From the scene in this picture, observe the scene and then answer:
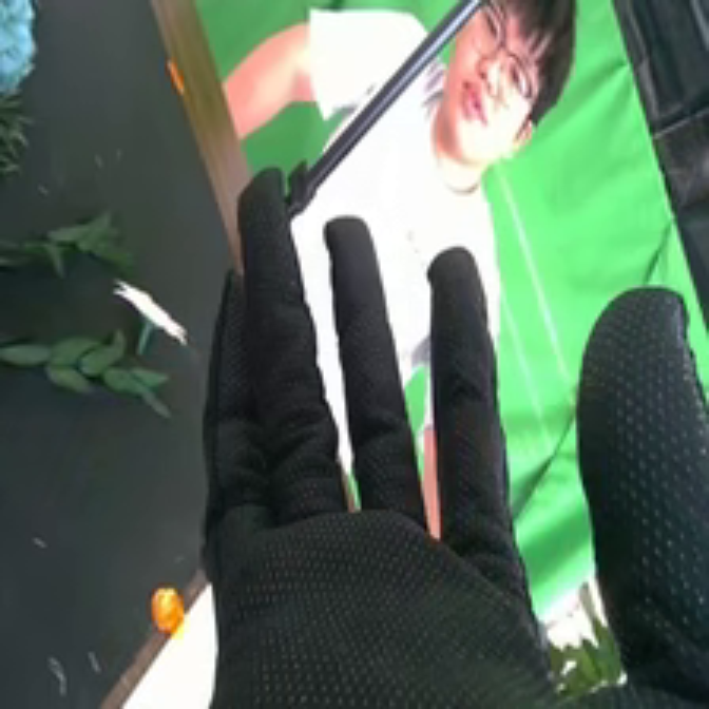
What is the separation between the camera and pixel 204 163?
38.7 cm

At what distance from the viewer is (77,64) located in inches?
10.00

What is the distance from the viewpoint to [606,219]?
3.767 ft

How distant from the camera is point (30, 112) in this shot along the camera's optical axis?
21.0 cm

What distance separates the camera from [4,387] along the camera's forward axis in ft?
0.529

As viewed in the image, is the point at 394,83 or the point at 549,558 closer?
the point at 394,83

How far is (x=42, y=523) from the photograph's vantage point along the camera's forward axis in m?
0.160

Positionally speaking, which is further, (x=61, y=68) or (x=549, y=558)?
(x=549, y=558)

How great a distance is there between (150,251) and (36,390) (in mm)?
111

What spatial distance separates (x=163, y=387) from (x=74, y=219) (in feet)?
0.251

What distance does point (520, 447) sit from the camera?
4.328 feet

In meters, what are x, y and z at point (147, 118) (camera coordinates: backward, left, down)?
(-0.312, 0.185, -0.116)

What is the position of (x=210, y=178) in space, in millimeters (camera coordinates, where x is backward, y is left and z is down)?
(-391, 162, -107)

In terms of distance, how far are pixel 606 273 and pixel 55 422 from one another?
137.2 cm

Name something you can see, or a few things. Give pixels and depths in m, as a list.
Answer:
- mat (118, 476): 0.199 m

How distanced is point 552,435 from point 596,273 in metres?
0.352

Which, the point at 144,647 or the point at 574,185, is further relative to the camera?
the point at 574,185

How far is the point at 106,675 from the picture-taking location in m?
0.166
